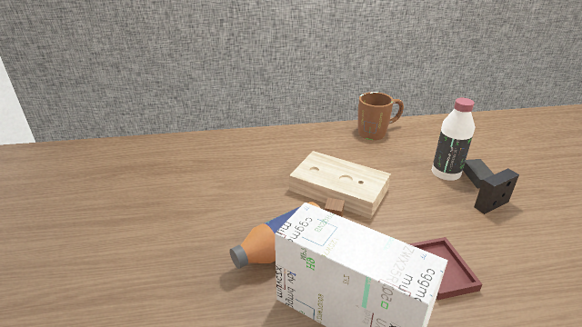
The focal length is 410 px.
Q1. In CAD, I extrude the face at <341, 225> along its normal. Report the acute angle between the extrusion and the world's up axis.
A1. 0 degrees

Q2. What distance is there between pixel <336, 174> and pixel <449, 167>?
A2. 8.3 inches

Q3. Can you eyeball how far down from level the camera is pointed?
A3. 34 degrees

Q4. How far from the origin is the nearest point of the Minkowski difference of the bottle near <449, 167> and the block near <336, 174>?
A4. 4.2 inches

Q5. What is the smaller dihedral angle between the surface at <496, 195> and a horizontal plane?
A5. 90 degrees

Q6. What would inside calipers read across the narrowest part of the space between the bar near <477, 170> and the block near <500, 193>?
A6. 0.9 inches

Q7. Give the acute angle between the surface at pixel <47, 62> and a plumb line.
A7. 0 degrees

